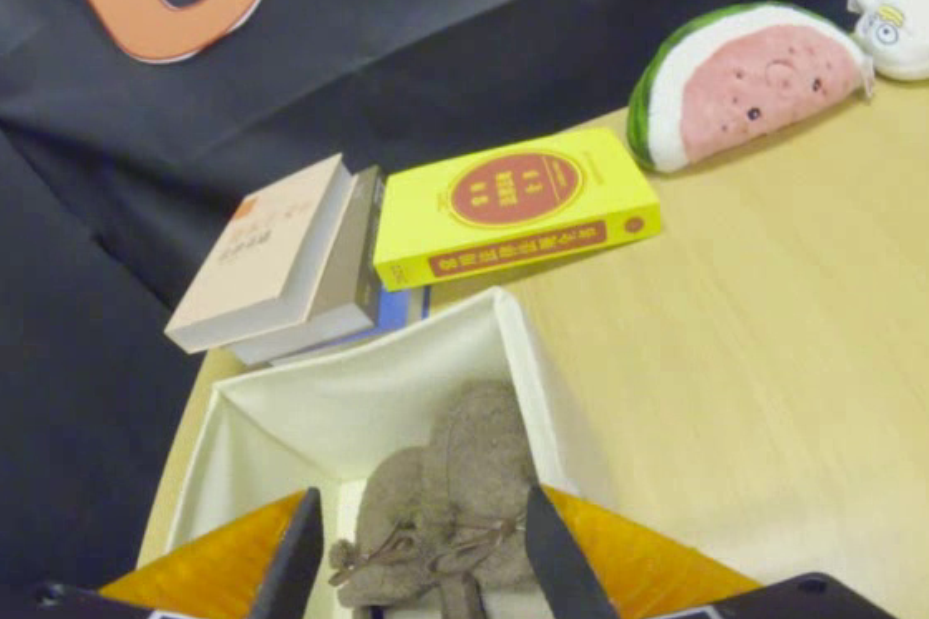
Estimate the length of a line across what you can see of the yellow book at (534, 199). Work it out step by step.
Physical size ~ 27.0 cm
Edges: (379, 233), (642, 177)
Size in pixels = sqrt((642 - 379)**2 + (233 - 177)**2) = 269 px
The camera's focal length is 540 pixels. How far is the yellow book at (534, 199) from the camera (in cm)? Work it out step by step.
Distance from the camera = focal length * physical size / size in pixels = 540 * 27.0 / 269 = 54.2 cm
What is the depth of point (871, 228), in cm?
34.8
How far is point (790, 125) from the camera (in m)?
0.502
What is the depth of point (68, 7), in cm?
63.2
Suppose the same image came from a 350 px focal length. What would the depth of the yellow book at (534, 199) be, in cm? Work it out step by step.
Distance from the camera = focal length * physical size / size in pixels = 350 * 27.0 / 269 = 35.1 cm
